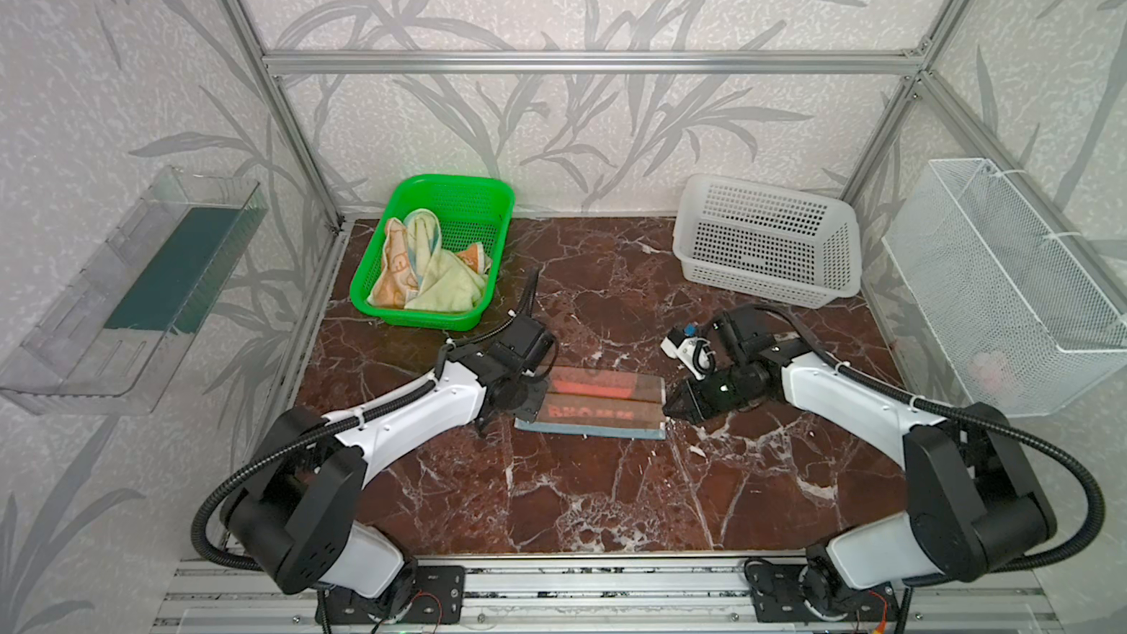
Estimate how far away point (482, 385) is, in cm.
60.3
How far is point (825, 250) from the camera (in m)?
1.15
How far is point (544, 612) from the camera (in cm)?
74.1
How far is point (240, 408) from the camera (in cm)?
93.4
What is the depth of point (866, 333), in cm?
105.0
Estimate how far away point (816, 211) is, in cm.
115.2
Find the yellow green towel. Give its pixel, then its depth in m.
(446, 282), 1.038 m
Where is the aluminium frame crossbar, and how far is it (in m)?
(558, 61), 0.967 m
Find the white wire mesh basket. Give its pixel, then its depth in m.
(1009, 340), 0.787 m
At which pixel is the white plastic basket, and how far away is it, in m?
(800, 248), 1.175 m
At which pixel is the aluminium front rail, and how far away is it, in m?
(495, 594), 0.766 m
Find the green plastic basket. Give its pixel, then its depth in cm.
(432, 259), 106.6 cm
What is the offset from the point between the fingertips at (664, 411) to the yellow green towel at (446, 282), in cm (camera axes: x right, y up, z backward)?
-39.6, 20.7, -16.8
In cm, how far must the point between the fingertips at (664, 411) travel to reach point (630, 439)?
8.5
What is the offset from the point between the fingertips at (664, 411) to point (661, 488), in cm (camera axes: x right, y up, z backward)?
-0.8, -11.9, 1.7
